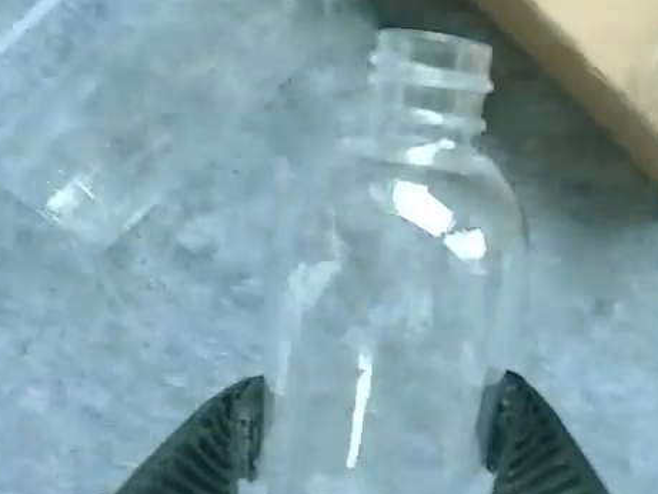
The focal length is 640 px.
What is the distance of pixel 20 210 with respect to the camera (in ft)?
0.700

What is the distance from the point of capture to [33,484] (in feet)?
0.717

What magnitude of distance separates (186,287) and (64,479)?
0.247 feet

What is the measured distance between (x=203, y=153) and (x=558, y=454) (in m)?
0.145

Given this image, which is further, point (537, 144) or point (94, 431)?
point (94, 431)

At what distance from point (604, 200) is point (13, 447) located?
20.5 centimetres

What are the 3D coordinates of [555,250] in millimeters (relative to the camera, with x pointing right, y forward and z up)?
(70, 194, -1)

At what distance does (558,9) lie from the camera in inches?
7.40

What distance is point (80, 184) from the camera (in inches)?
8.28

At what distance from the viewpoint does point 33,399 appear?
21.7cm

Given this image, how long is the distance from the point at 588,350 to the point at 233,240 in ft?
0.385

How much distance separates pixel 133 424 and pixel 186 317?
39 millimetres

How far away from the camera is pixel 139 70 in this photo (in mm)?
206

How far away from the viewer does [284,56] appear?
0.655 feet

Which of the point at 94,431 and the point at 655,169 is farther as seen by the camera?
the point at 94,431

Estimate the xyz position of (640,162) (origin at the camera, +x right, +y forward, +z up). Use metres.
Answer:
(0.093, 0.186, 0.026)

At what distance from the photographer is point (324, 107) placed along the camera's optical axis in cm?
19.9

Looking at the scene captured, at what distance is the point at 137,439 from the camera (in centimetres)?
21.4

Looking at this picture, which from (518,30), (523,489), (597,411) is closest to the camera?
(523,489)

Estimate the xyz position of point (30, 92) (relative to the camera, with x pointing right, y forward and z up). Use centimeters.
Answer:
(-9.1, 21.0, 4.7)

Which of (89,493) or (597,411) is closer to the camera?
(597,411)

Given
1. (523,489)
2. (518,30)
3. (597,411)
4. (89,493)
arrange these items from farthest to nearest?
(89,493)
(597,411)
(518,30)
(523,489)

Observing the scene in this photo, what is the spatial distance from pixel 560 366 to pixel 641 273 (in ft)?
0.126
